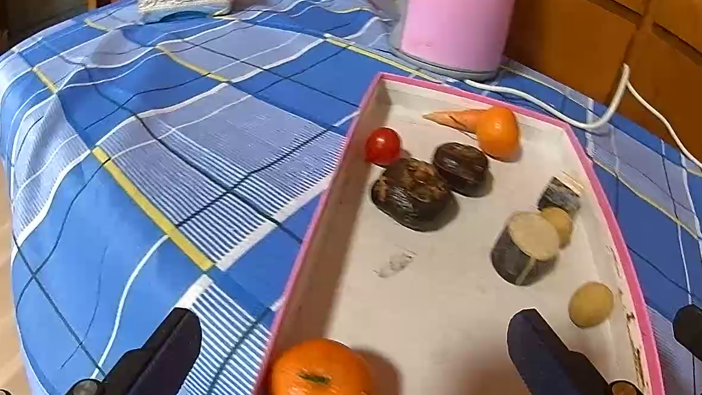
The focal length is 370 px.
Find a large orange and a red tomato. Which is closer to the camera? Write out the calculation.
Large orange: at (321, 386), depth: about 11.0 cm
Red tomato: at (384, 142), depth: about 25.0 cm
Comparison: 11.0 < 25.0
Closer: large orange
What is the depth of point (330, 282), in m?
0.18
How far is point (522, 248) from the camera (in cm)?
18.0
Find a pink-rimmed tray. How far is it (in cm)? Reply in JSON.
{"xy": [421, 304], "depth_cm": 18.0}
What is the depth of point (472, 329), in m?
0.17
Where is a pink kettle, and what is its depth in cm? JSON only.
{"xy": [451, 9], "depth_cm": 35.3}
